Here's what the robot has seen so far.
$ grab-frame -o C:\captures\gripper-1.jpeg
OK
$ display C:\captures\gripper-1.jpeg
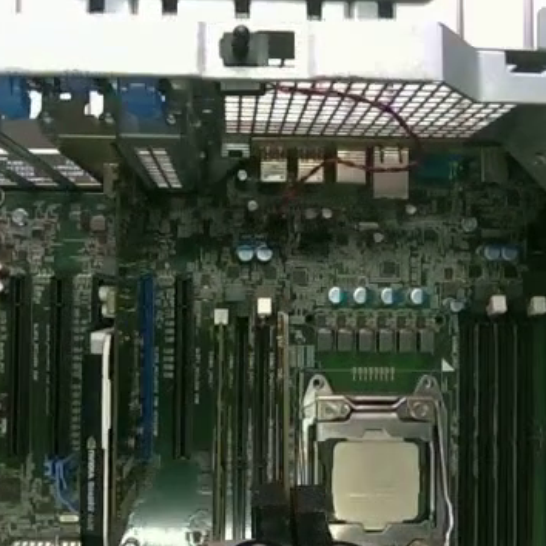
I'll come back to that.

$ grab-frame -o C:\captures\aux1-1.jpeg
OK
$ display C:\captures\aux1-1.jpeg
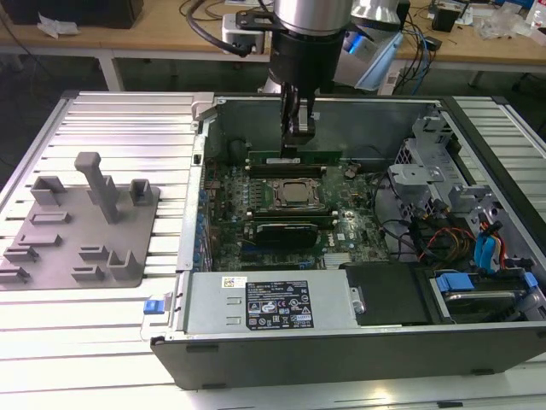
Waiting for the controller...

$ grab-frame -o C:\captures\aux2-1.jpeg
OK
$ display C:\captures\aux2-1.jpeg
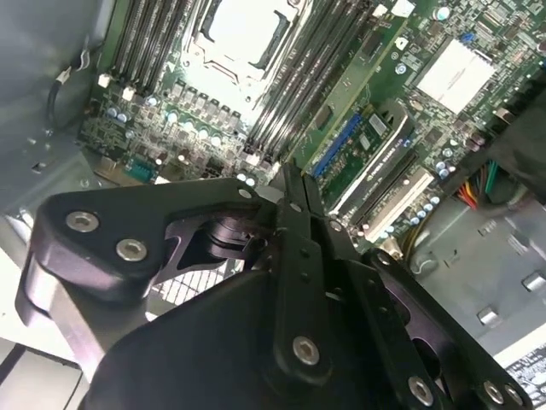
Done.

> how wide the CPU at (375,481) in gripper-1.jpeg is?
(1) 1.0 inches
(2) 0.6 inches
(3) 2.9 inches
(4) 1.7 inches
4
